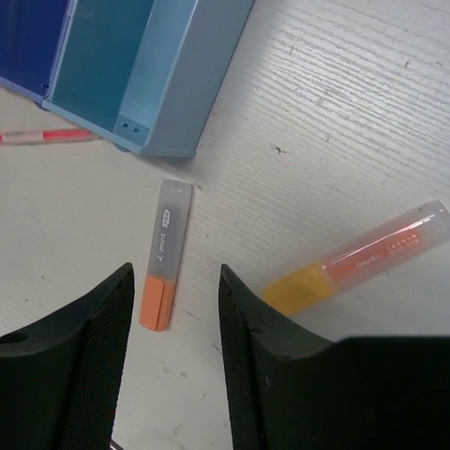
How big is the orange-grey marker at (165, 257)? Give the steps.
True size ≈ 11.4 cm
Opposite edges: (153, 329), (178, 181)
Size in pixels = √((178 - 153)² + (329 - 181)²) = 150 px
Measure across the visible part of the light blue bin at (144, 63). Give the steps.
True size ≈ 9.7 cm
Opposite edges: (67, 28), (219, 86)
Size in pixels = √((219 - 67)² + (86 - 28)²) = 163 px
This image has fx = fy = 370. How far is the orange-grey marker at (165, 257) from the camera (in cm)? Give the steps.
Depth = focal length × true size / size in pixels = 370 × 11.4 / 150 = 28.1 cm
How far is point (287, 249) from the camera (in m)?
0.246
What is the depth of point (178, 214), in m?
0.265
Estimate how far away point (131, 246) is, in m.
0.296
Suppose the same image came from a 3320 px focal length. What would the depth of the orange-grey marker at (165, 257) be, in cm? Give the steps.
Depth = focal length × true size / size in pixels = 3320 × 11.4 / 150 = 252.3 cm
